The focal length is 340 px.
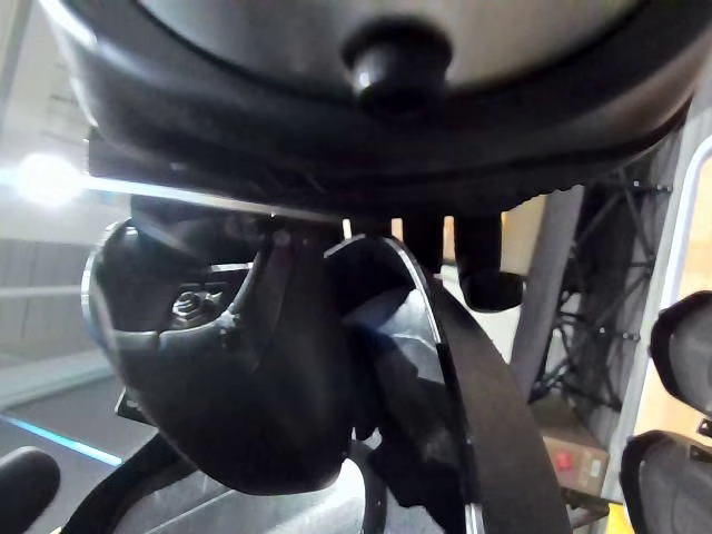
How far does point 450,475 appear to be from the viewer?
64mm

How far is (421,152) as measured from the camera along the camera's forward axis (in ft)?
0.189

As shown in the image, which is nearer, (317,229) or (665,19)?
(665,19)

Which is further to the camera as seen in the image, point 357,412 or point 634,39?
point 357,412

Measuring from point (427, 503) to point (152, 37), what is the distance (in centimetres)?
9.1

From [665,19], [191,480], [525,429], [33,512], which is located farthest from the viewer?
[191,480]

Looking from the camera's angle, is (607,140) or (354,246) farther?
(354,246)

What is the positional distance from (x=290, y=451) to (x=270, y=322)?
2.8 centimetres

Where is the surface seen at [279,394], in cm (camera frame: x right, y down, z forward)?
(-1.6, 2.3, 6.3)

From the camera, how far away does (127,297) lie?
0.214 ft

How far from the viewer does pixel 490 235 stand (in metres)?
0.120

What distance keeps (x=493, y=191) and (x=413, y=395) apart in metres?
0.045

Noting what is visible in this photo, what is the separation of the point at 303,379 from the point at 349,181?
0.040m

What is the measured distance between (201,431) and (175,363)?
0.046ft

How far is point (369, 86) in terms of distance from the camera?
0.160 feet

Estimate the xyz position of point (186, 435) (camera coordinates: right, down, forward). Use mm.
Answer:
(-32, 30, 61)

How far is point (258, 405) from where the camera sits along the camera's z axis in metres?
0.061

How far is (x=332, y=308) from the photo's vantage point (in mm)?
77

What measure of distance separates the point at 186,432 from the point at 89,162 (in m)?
0.052

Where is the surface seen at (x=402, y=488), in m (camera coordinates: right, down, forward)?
(0.009, 0.046, 0.072)

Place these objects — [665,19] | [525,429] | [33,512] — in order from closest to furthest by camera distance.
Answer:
1. [665,19]
2. [525,429]
3. [33,512]

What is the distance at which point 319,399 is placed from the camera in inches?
2.74

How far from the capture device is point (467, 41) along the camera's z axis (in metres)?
0.046
